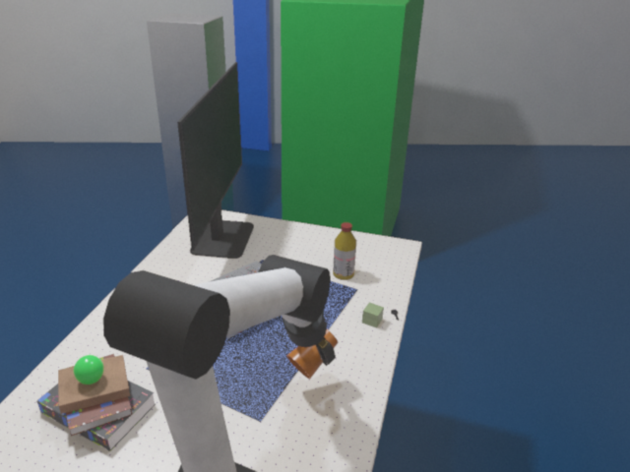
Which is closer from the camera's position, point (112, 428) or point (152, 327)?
point (152, 327)

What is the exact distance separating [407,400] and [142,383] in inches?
55.03

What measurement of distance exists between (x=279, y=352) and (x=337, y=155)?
5.330ft

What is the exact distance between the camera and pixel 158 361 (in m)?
0.570

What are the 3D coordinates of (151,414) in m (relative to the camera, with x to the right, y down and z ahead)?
(-0.349, 0.382, 1.144)

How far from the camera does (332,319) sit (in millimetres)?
1432

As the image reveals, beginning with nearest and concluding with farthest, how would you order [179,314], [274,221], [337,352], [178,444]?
[179,314], [178,444], [337,352], [274,221]

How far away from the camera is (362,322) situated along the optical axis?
4.671ft

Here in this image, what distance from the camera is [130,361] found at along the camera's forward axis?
1.276 metres

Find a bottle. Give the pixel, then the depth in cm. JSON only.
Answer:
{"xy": [345, 254], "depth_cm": 154.1}

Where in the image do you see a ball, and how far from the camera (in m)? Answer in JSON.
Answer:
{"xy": [89, 369], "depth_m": 1.073}

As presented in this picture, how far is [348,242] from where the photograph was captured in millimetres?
1529

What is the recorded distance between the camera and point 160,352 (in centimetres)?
55.9

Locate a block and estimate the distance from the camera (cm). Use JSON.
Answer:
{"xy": [372, 315], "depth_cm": 139.7}

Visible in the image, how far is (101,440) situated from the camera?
3.456ft

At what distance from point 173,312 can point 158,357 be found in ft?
0.169

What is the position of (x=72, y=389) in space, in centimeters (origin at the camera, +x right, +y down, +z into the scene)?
(-49.8, 31.7, 109.0)

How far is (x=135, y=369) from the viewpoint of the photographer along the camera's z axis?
1.254 meters

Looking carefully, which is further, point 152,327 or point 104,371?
point 104,371

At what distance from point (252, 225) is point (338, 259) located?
396 millimetres
